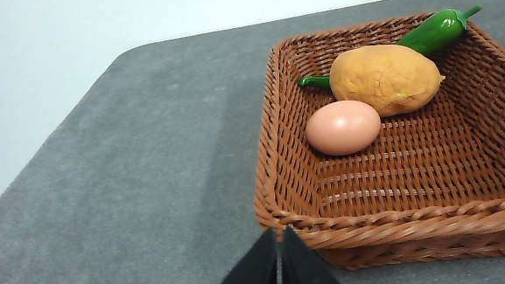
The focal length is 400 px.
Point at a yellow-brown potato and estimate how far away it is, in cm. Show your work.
Location: (389, 77)
Endpoints: (336, 59), (432, 96)
Span in the image = sqrt((432 - 336)^2 + (96 - 59)^2) = 103 px
Real span: about 8.7 cm
Distance from the camera = focal length * real span / span in the image = 400 * 8.7 / 103 = 33.8 cm
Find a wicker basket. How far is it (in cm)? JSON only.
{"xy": [452, 183], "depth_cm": 27.8}
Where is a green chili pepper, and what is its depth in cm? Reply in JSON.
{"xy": [443, 27], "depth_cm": 35.9}
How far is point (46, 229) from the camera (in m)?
0.329
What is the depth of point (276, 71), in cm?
36.1
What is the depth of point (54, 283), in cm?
27.8
